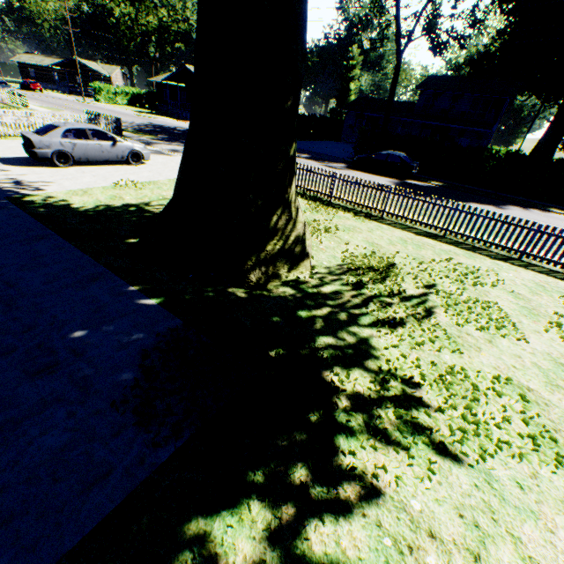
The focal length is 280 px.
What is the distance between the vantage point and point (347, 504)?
294cm

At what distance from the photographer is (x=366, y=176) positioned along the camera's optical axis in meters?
20.4

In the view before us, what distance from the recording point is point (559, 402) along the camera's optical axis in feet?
14.8

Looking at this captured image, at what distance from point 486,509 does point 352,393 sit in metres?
1.80

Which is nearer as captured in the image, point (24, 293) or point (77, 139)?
point (24, 293)

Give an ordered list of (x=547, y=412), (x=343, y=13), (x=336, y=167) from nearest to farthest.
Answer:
(x=547, y=412), (x=336, y=167), (x=343, y=13)

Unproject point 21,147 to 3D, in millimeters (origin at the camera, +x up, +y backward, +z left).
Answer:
(6780, -14227, 13137)

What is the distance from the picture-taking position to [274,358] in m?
4.50

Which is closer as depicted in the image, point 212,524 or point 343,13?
point 212,524

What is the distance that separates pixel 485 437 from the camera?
3.76 metres

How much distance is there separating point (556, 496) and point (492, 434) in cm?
77

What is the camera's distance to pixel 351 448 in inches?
136

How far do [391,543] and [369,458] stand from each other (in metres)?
0.77

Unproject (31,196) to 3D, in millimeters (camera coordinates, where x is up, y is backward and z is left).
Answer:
(2728, -8953, 7960)

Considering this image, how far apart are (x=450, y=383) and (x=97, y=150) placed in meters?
15.6

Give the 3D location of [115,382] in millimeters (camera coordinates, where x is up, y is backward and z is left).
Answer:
(-1351, -3775, 2236)

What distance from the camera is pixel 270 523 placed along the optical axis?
2.72m

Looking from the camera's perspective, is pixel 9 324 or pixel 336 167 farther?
pixel 336 167

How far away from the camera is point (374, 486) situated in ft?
10.2

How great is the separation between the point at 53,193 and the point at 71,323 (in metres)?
7.38

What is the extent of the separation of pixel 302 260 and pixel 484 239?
28.1 ft

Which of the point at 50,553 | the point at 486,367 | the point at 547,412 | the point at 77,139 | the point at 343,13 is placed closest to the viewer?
the point at 50,553

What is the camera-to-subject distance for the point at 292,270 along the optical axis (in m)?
6.73
